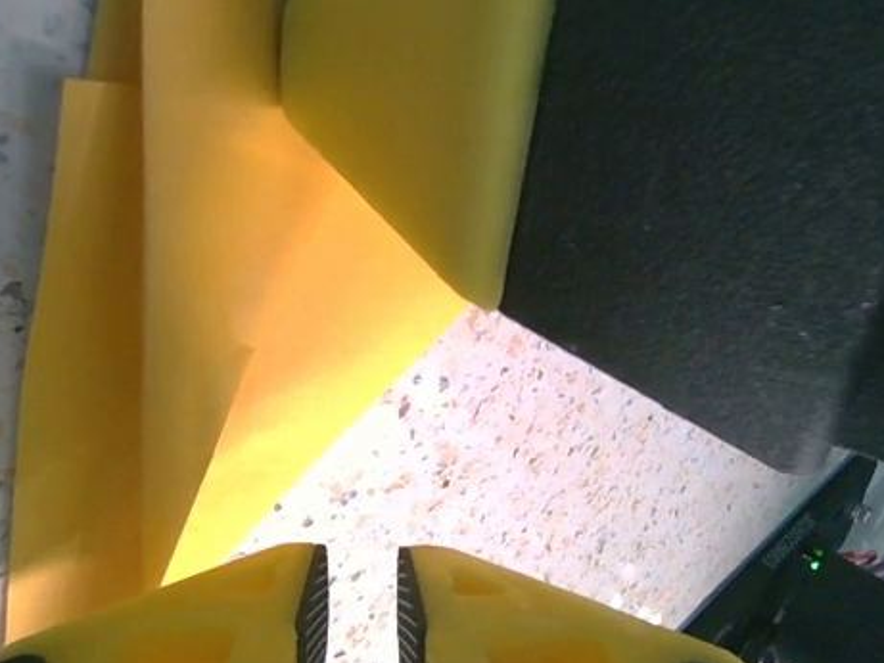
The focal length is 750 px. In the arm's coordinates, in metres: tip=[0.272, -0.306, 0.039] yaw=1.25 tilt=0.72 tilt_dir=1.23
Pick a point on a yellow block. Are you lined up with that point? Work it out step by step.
Yellow block: pixel (411, 50)
Spot straight below the gripper: (241, 466)
Offset right in the picture ≈ 0.007 m
Offset up in the picture ≈ 0.062 m
Picture right, in the arm's axes = (cos(yaw), sin(yaw)) = (cos(1.25), sin(1.25)) = (0.315, 0.949)
Picture up, in the arm's axes = (-sin(yaw), cos(yaw)) = (-0.949, 0.315)
Move = offset right · picture right + offset up · picture up = 0.007 · (0.315, 0.949) + 0.062 · (-0.949, 0.315) = (-0.057, 0.026) m
New position = tip + move = (0.272, -0.306) + (-0.057, 0.026) = (0.215, -0.280) m
Length of the move = √((-0.057)² + 0.026²) = 0.063 m
Lined up (within 0.02 m)? 0.063 ≥ 0.02, so no
